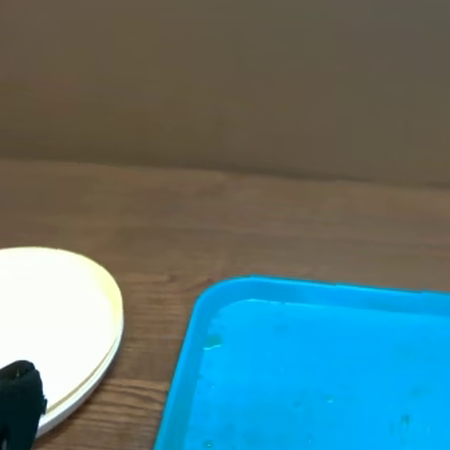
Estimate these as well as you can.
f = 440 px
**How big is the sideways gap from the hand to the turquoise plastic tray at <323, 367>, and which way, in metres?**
Right: 0.051 m

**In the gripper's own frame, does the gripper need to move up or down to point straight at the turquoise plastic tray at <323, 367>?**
Down

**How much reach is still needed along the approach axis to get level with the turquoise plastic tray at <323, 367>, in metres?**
0.167 m

